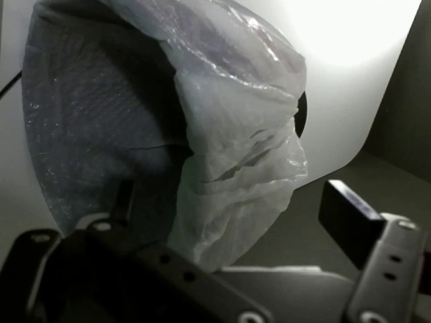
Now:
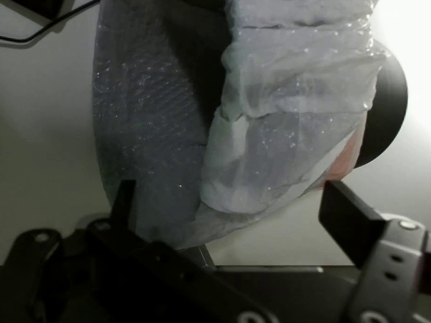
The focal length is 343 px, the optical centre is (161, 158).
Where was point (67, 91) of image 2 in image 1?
[20, 163]
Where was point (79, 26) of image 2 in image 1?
[11, 104]
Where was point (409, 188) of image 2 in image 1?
[327, 113]
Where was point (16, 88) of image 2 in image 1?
out of view
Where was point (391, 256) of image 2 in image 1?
on the gripper
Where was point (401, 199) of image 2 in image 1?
[323, 124]
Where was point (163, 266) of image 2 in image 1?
on the gripper
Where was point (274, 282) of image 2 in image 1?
on the gripper
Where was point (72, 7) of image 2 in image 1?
out of view
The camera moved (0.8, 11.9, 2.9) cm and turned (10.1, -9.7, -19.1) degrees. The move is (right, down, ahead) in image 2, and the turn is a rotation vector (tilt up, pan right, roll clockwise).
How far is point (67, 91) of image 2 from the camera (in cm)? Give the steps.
In image 1: (20, 163)
Lens distortion: small
With the camera's turn undone = (20, 163) rotated by (-10.1, 9.7, 19.1) degrees = (78, 186)
Parallax in y = 186 - 91 = 95 px
Pixels from centre = 186 - 158 = 28 px
Depth = (focal length * move down - pixels from centre * move ahead) / parallax = (343 * 11.9 - 28 * 2.9) / 95 = (4081.7 - 81.2) / 95 = 4000.5 / 95 = 42.1 cm
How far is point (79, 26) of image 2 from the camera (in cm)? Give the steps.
In image 1: (11, 104)
Lens distortion: small
With the camera's turn undone = (11, 104) rotated by (-10.1, 9.7, 19.1) degrees = (92, 132)
Parallax in y = 132 - 26 = 106 px
Pixels from centre = 132 - 158 = -26 px
Depth = (focal length * move down - pixels from centre * move ahead) / parallax = (343 * 11.9 - (-26) * 2.9) / 106 = (4081.7 - (-75.4)) / 106 = 4157.1 / 106 = 39.2 cm
